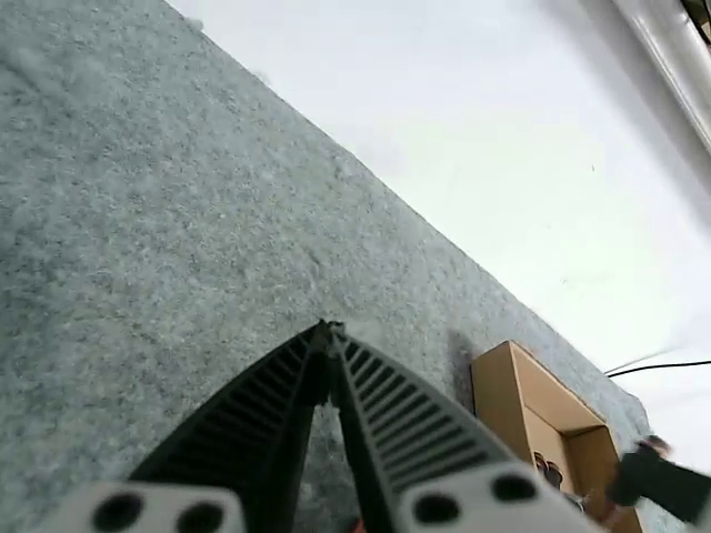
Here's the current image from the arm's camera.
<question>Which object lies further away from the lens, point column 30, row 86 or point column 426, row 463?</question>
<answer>point column 30, row 86</answer>
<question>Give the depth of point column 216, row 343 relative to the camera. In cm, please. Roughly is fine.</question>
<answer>24</answer>
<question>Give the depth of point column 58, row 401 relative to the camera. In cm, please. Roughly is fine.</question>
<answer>18</answer>
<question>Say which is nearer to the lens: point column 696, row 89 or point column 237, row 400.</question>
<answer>point column 237, row 400</answer>
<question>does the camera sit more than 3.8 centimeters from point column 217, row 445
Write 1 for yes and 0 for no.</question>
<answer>1</answer>
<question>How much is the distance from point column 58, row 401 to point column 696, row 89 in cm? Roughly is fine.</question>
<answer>48</answer>
